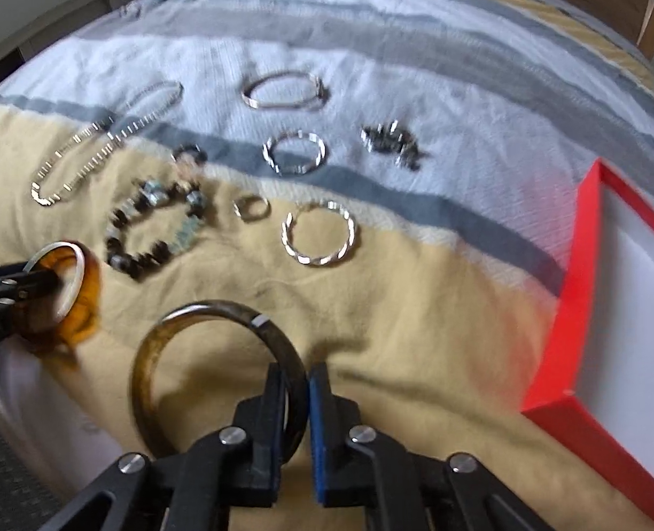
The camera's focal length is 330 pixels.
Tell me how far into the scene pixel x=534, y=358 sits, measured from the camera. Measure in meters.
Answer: 0.135
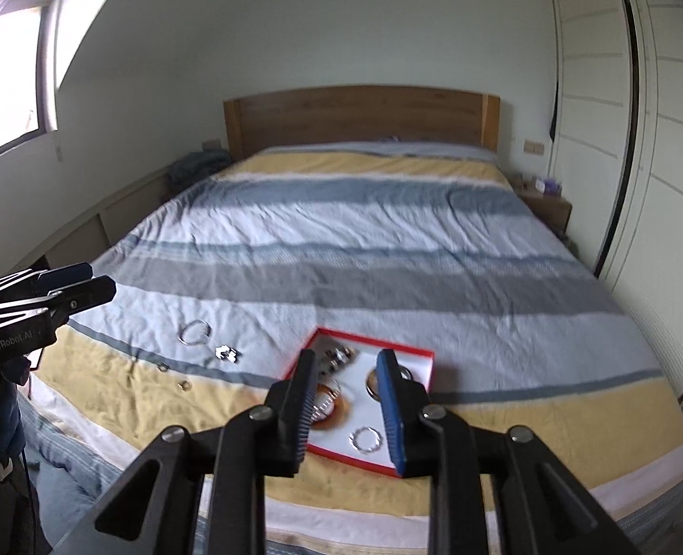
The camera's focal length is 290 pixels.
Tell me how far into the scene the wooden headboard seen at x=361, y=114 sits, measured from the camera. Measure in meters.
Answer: 1.634
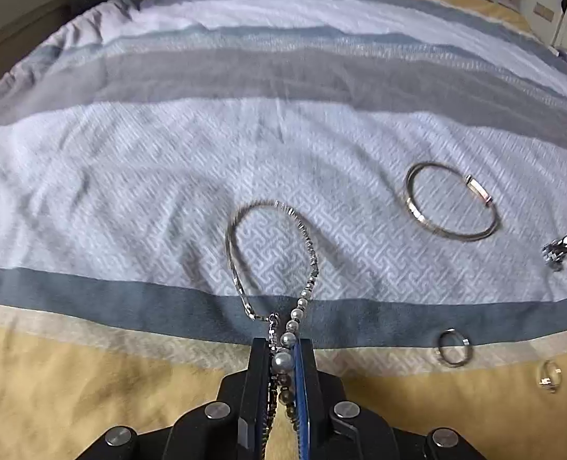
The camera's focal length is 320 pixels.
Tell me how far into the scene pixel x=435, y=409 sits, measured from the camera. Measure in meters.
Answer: 0.113
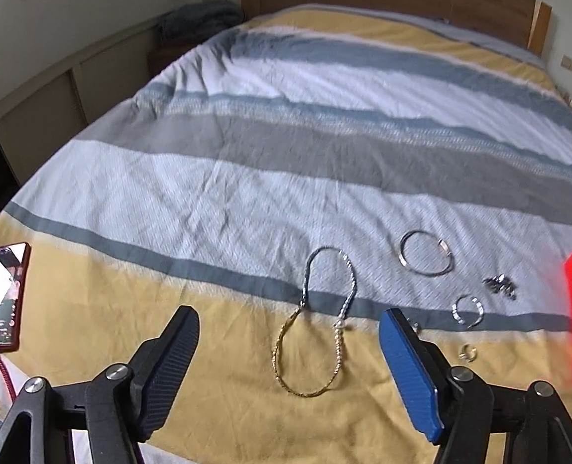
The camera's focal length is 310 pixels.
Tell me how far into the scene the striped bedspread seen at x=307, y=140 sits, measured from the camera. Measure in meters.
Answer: 0.501
